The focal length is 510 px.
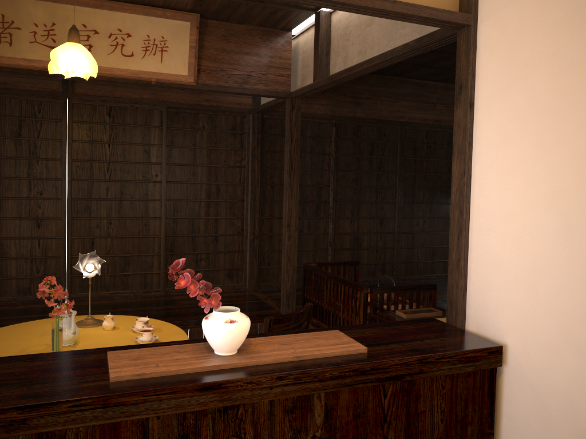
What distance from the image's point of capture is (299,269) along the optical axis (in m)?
6.07

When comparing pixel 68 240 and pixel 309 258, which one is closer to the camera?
pixel 68 240

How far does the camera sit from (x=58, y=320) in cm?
272

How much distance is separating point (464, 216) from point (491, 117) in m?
0.48

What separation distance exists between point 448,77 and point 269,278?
3.35 meters

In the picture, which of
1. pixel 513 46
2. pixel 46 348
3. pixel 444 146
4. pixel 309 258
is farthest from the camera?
pixel 444 146

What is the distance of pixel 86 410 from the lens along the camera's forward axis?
159 cm

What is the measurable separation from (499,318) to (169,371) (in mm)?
1462

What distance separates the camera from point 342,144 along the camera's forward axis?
615cm

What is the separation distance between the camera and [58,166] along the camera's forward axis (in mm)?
4996

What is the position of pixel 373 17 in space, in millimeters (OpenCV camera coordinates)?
(552, -1280, 3460)

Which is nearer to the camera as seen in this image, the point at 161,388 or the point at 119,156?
the point at 161,388

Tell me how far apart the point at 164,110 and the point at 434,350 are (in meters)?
4.06

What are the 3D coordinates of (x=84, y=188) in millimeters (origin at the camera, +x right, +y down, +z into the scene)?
(-2089, -160, 5094)

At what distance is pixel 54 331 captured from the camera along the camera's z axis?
106 inches

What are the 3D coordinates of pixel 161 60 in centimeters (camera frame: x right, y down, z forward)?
(-107, -117, 413)

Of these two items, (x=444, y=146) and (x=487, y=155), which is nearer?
(x=487, y=155)

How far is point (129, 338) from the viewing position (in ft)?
10.1

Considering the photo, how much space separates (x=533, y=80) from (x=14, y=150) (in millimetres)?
4564

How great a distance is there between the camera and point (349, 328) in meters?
2.43

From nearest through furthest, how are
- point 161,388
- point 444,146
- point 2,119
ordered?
point 161,388 < point 2,119 < point 444,146

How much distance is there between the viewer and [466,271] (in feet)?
8.15

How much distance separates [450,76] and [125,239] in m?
4.30
